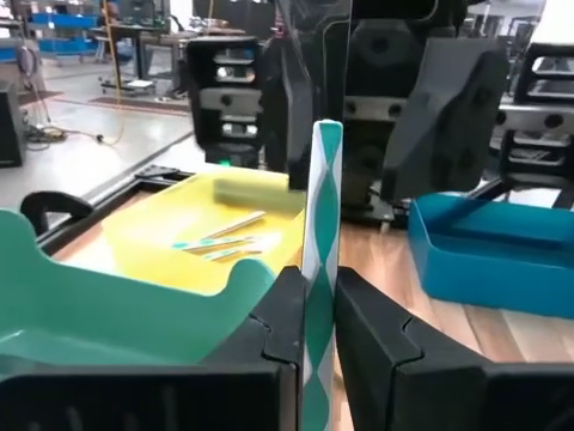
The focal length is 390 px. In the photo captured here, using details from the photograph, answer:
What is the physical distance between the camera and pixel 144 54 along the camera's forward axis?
503.6 cm

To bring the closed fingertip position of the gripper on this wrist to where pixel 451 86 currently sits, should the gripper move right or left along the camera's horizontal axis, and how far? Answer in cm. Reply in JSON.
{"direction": "right", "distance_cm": 4.8}

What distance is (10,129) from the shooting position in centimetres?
284.8

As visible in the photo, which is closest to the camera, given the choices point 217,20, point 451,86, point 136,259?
point 451,86

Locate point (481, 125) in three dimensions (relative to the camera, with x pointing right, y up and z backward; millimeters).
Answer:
(75, 35, -150)

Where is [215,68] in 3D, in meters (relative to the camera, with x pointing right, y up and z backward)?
(-0.035, 0.072, -0.191)

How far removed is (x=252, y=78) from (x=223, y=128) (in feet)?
0.10

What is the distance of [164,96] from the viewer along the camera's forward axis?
507.8cm

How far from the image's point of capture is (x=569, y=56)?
0.15m

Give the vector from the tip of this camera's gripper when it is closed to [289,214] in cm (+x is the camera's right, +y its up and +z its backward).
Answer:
(-0.5, 2.1, -50.8)

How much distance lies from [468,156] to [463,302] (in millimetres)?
350

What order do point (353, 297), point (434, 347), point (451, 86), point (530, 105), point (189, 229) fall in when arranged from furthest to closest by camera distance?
point (189, 229) → point (530, 105) → point (451, 86) → point (353, 297) → point (434, 347)

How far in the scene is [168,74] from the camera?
519.6 centimetres

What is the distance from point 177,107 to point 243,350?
5.22 m

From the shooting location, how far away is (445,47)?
143mm

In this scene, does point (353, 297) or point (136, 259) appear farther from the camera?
point (136, 259)

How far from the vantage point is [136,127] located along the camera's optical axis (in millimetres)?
4088

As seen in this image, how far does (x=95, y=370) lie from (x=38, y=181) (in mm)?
3156

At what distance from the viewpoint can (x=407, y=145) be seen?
4.88 inches

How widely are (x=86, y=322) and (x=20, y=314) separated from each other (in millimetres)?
60

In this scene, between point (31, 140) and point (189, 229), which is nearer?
point (189, 229)

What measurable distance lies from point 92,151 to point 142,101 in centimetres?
181.0

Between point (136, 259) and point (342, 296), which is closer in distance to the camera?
point (342, 296)

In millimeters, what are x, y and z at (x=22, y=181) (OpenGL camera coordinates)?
(-1849, 238, -2676)

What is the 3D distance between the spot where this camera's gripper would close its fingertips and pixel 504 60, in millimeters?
111

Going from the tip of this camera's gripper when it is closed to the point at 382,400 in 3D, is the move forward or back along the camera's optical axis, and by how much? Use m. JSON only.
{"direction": "back", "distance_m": 0.047}

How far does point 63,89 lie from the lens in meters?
4.92
